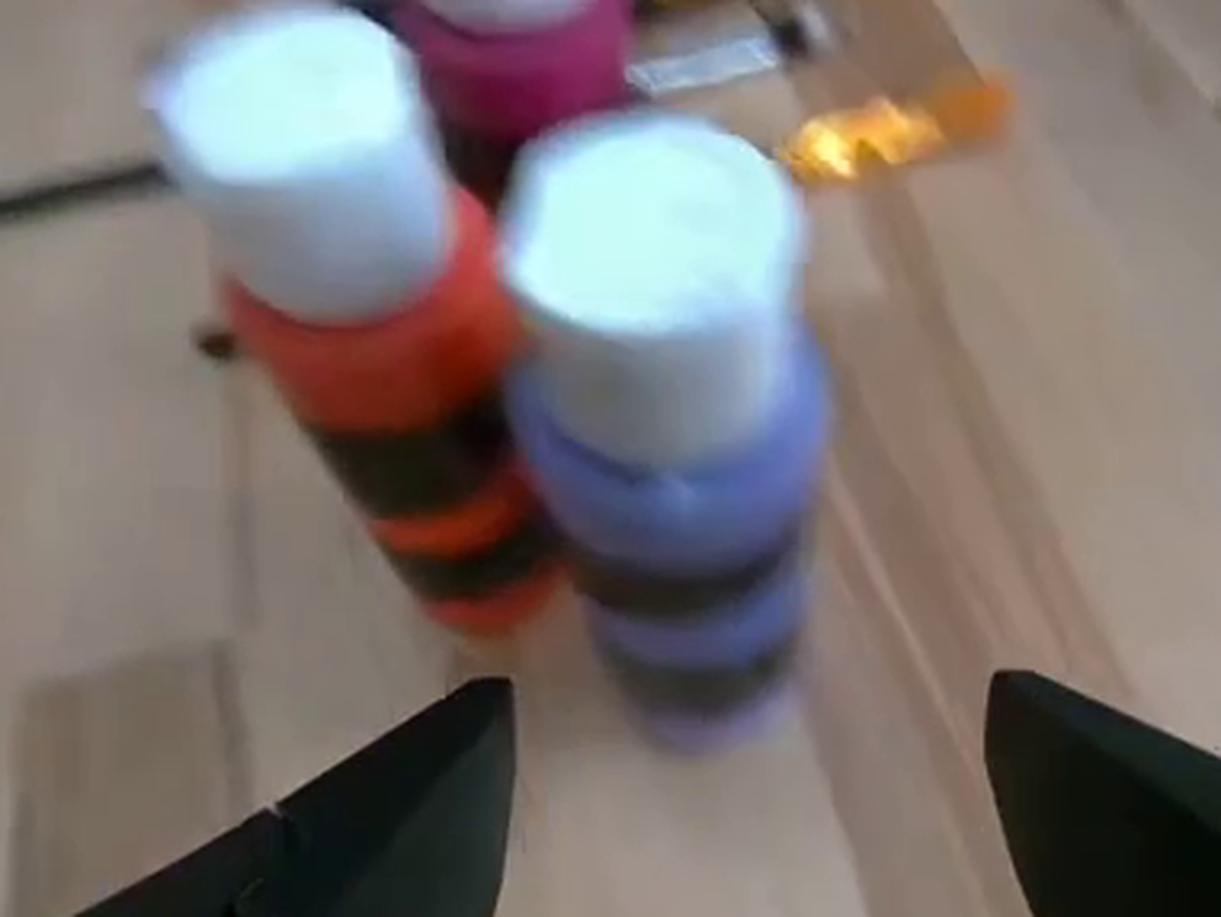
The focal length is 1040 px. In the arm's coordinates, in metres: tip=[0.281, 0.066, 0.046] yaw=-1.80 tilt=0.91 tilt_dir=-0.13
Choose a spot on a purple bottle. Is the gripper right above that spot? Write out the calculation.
Purple bottle: at (668, 482)
Spot straight below the gripper: (790, 853)
Offset right in the picture ≈ -0.009 m
Offset up in the picture ≈ 0.021 m
Picture right, in the arm's axes = (cos(yaw), sin(yaw)) = (cos(-1.80), sin(-1.80)) = (-0.227, -0.974)
Picture up, in the arm's axes = (-sin(yaw), cos(yaw)) = (0.974, -0.227)
Move = offset right × picture right + offset up × picture up = -0.009 × (-0.227, -0.974) + 0.021 × (0.974, -0.227) = (0.022, 0.004) m
New position = tip + move = (0.281, 0.066) + (0.022, 0.004) = (0.303, 0.070) m
Distance to move = √(0.022² + 0.004²) = 0.022 m
Lined up (within 0.02 m)? 0.022 ≥ 0.02, so no
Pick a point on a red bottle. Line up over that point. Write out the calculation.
Red bottle: at (379, 322)
Spot straight below the gripper: (790, 853)
Offset right in the picture ≈ -0.041 m
Offset up in the picture ≈ 0.041 m
Picture right, in the arm's axes = (cos(yaw), sin(yaw)) = (cos(-1.80), sin(-1.80)) = (-0.227, -0.974)
Picture up, in the arm's axes = (-sin(yaw), cos(yaw)) = (0.974, -0.227)
Move = offset right × picture right + offset up × picture up = -0.041 × (-0.227, -0.974) + 0.041 × (0.974, -0.227) = (0.049, 0.031) m
New position = tip + move = (0.281, 0.066) + (0.049, 0.031) = (0.330, 0.097) m
Distance to move = √(0.049² + 0.031²) = 0.058 m
Lined up before the move (within 0.02 m)? 0.058 ≥ 0.02, so no
